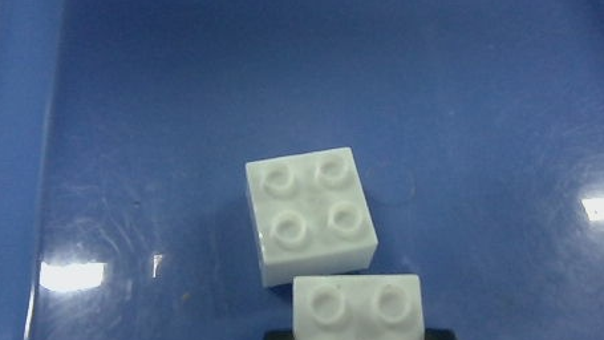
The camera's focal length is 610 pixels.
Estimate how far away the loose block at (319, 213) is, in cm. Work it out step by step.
Actual size ≈ 3.2 cm
Opposite edges: (255, 225), (367, 205)
Size in pixels = sqrt((367 - 255)^2 + (225 - 205)^2) = 114 px
Depth = focal length * actual size / size in pixels = 610 * 3.2 / 114 = 17.1 cm
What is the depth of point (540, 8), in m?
0.25
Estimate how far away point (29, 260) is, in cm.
17.8
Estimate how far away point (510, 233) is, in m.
0.20
